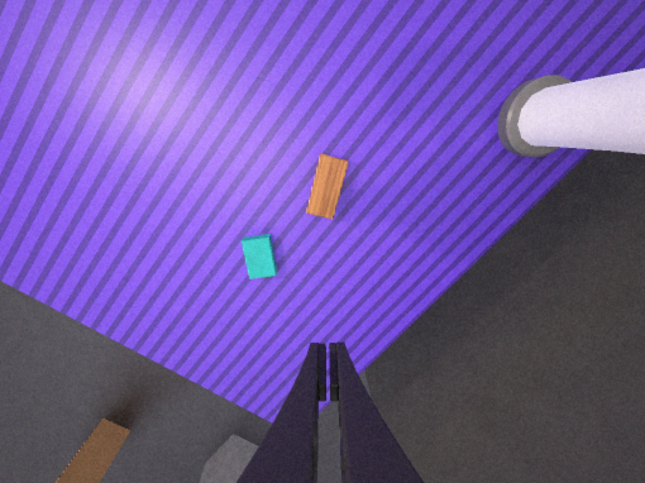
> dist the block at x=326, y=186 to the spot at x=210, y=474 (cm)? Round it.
196cm
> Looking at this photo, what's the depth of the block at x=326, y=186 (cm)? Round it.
36cm
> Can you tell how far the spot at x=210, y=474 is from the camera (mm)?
1623mm
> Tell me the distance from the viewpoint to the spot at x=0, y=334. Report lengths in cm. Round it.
142cm
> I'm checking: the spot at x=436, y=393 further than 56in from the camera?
No
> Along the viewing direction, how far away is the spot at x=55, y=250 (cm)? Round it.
39cm
